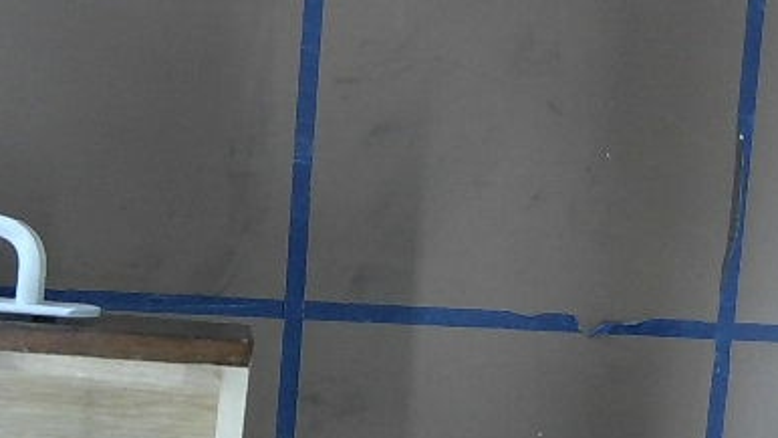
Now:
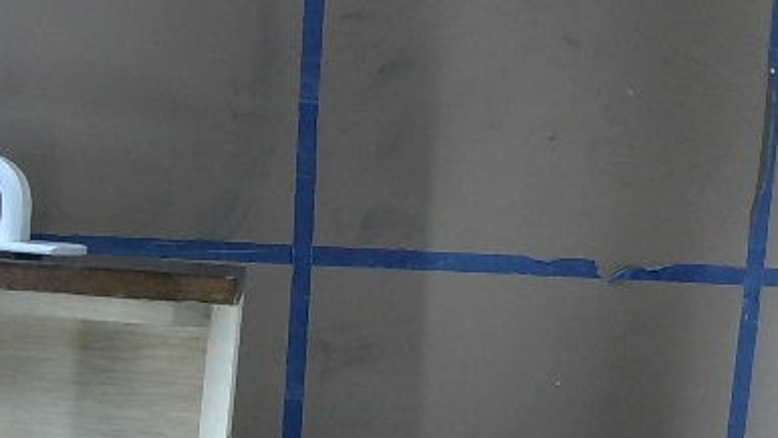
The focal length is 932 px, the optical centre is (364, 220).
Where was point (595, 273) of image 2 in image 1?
[576, 327]
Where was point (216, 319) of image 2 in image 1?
[228, 380]
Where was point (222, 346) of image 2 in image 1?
[234, 406]
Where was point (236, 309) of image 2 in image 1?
[247, 370]
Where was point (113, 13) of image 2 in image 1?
[114, 74]
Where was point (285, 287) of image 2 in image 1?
[276, 341]
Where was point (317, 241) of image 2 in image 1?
[308, 296]
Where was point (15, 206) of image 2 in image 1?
[31, 270]
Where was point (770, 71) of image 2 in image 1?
[739, 137]
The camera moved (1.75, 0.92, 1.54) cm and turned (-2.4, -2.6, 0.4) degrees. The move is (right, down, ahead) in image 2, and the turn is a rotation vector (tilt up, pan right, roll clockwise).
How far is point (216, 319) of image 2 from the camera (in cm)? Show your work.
Same point in image 1: (228, 380)
Lens distortion: small
Corrected for the turn = (228, 380) rotated by (2.4, 2.6, -0.4) degrees = (273, 340)
Parallax in x = 273 - 216 = 57 px
Pixels from centre = 273 - 364 = -91 px
Depth = (focal length * move right - pixels from centre * move ahead) / parallax = (932 * 1.75 - (-91) * 1.54) / 57 = (1631 - (-140.14)) / 57 = 1771.14 / 57 = 31.1 cm
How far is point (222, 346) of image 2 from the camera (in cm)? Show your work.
Same point in image 1: (234, 406)
Lens distortion: small
Corrected for the turn = (234, 406) rotated by (2.4, 2.6, -0.4) degrees = (279, 366)
Parallax in x = 279 - 222 = 57 px
Pixels from centre = 279 - 364 = -85 px
Depth = (focal length * move right - pixels from centre * move ahead) / parallax = (932 * 1.75 - (-85) * 1.54) / 57 = (1631 - (-130.9)) / 57 = 1761.9 / 57 = 30.9 cm
